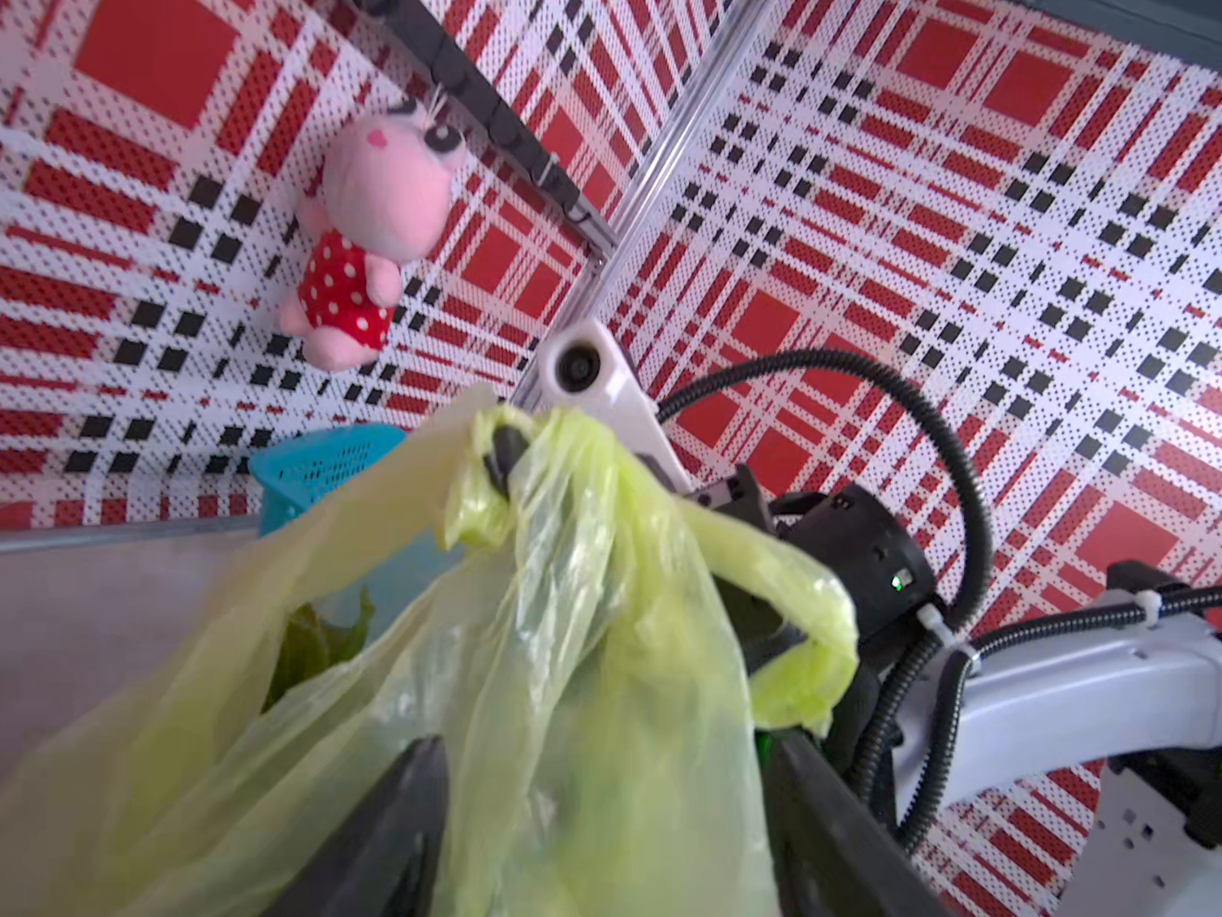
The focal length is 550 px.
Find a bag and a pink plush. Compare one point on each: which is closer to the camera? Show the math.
Bag: pixel (558, 654), depth ~ 11.2 cm
Pink plush: pixel (375, 214), depth ~ 40.1 cm
Compare the depths: 11.2 < 40.1
Answer: bag
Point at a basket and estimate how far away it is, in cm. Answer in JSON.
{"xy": [315, 462], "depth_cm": 54.4}
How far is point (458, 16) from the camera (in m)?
0.459
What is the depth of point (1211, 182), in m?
0.587
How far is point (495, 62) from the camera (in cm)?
51.0
